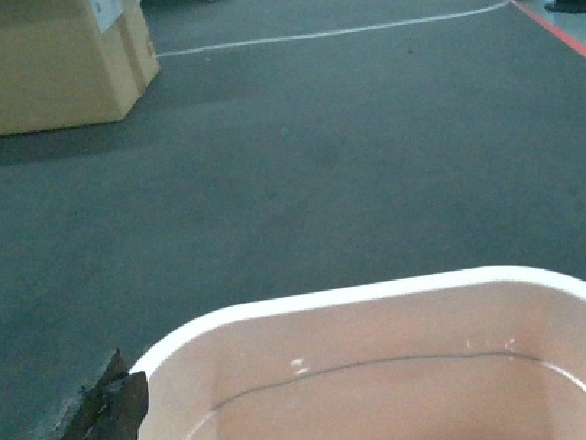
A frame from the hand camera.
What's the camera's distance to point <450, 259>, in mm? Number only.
547
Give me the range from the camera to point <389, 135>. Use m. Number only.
0.799
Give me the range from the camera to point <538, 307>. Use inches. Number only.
10.7
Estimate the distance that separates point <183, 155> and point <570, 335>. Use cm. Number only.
65.9
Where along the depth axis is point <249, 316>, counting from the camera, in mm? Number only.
281
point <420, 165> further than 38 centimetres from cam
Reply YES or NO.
YES.
